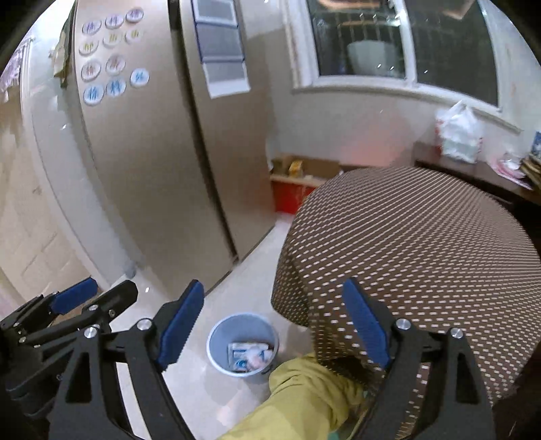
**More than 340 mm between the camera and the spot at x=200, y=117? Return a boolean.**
true

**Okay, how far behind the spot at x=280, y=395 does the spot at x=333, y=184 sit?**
152 mm

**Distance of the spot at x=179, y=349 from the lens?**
72 mm

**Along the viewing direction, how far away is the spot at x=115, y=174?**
554 mm

